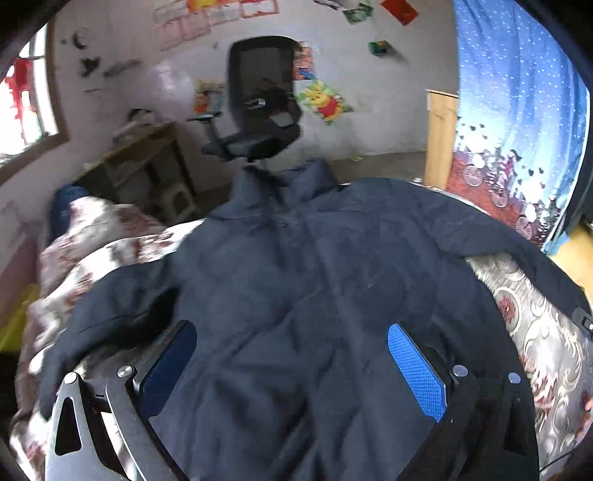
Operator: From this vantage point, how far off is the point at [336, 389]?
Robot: about 21.9 centimeters
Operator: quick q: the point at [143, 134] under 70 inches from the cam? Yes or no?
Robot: yes
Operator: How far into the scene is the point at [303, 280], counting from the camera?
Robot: about 33.5 centimeters
